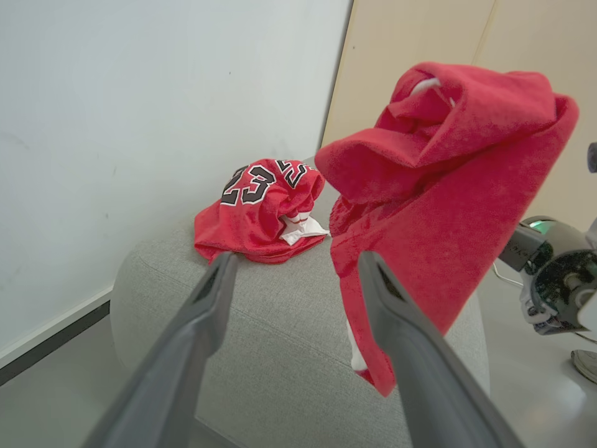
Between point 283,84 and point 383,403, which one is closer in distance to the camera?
point 383,403

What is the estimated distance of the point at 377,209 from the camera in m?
0.17

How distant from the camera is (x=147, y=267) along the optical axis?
42.7 centimetres

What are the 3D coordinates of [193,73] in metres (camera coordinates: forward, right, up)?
(0.725, -0.252, 0.360)

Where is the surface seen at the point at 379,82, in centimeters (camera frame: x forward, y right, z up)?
(150.6, 39.2, 68.9)

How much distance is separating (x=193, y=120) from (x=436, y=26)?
119.7 cm

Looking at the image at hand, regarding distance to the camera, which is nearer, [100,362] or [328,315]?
[328,315]

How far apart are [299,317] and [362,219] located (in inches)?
9.23

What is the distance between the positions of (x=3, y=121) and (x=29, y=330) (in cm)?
38.8

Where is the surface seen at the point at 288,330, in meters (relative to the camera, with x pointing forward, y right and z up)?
(0.367, -0.013, -0.131)

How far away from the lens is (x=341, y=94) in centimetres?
158.4

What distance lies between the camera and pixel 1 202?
443 millimetres

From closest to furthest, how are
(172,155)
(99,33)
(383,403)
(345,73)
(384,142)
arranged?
(384,142) < (383,403) < (99,33) < (172,155) < (345,73)

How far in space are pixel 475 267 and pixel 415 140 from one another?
0.221ft

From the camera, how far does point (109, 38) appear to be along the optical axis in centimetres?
51.9

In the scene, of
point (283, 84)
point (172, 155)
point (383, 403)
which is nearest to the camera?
point (383, 403)

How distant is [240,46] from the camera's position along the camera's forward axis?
2.786 feet

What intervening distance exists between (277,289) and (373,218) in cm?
25.7

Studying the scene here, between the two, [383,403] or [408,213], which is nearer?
[408,213]

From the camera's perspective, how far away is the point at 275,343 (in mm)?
361

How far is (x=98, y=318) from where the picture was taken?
0.69m

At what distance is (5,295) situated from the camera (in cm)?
48.5

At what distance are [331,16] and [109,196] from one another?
121.1cm
